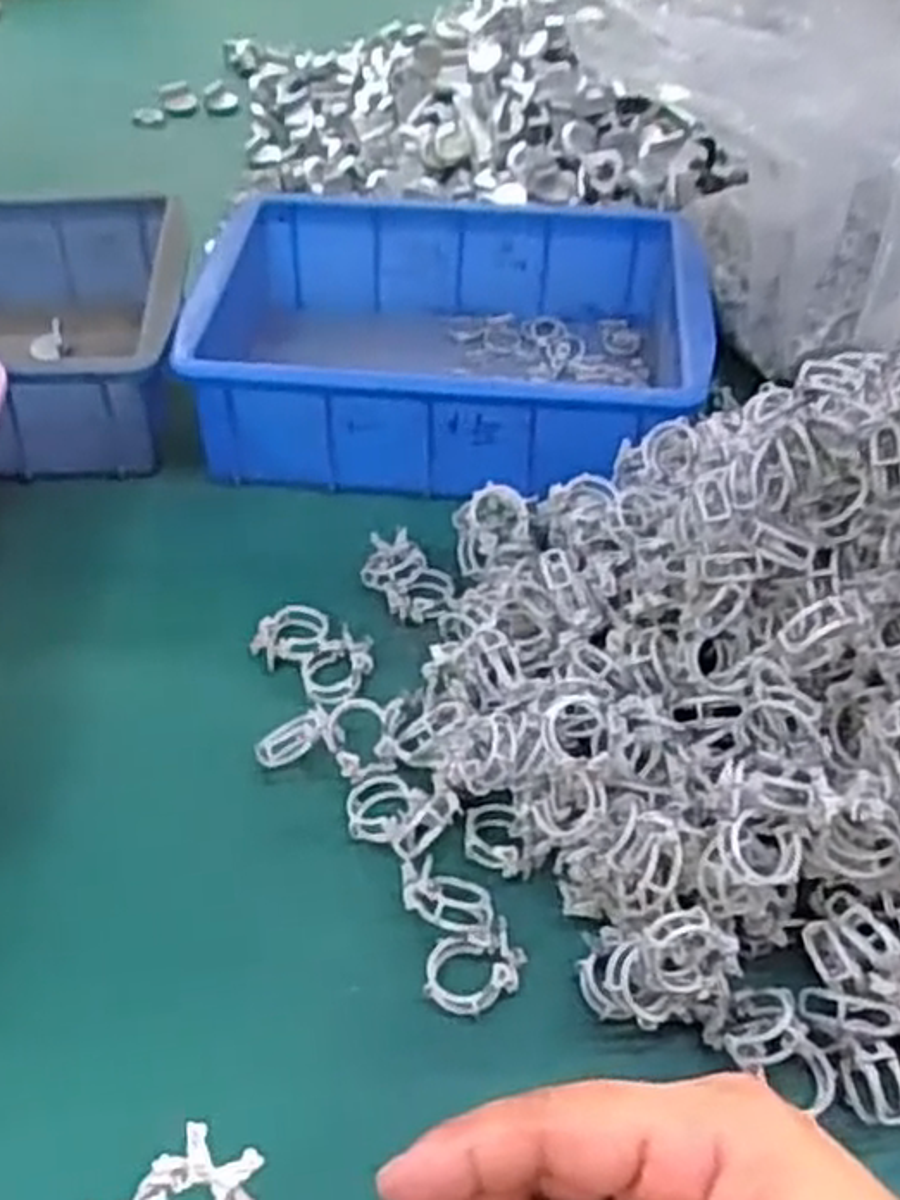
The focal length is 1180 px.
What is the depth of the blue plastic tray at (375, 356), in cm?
60.4
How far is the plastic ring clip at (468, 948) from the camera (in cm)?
38.6
